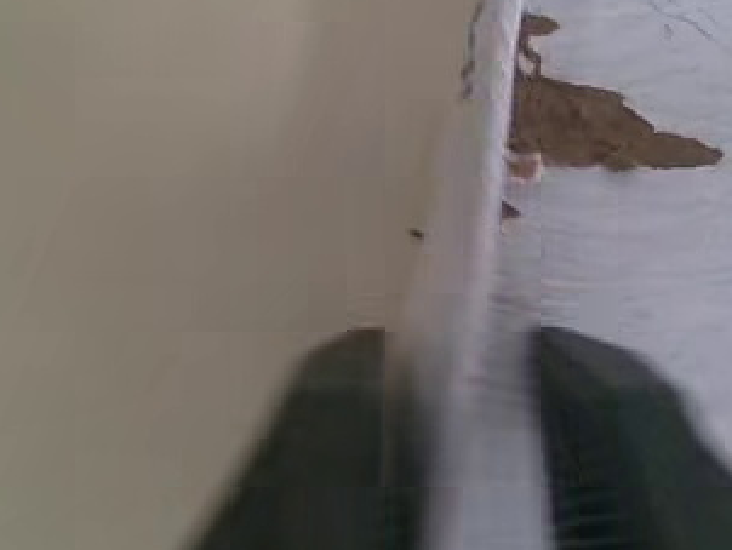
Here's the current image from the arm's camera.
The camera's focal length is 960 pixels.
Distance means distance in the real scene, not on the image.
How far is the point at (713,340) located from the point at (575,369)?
4 cm
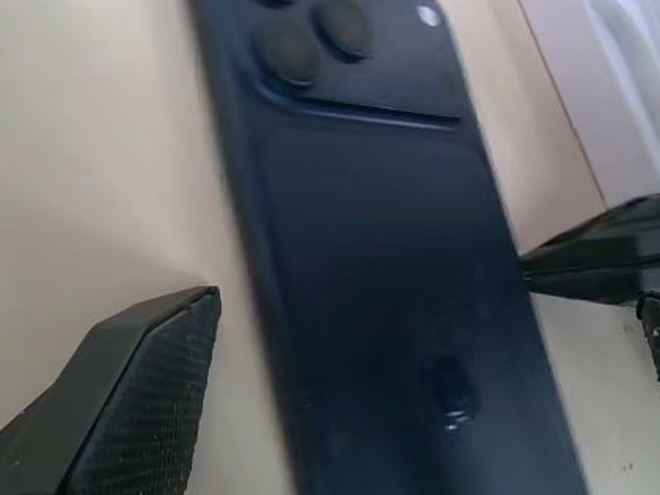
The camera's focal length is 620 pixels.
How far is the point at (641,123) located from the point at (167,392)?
19 cm
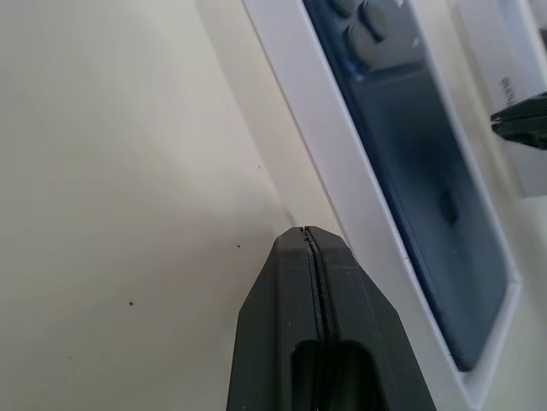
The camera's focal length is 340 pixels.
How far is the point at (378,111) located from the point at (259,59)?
5 cm
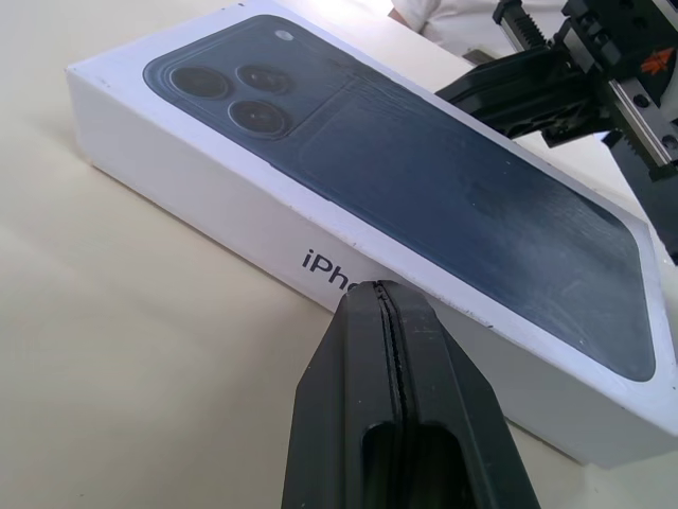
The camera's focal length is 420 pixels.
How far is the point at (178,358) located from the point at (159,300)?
2 cm
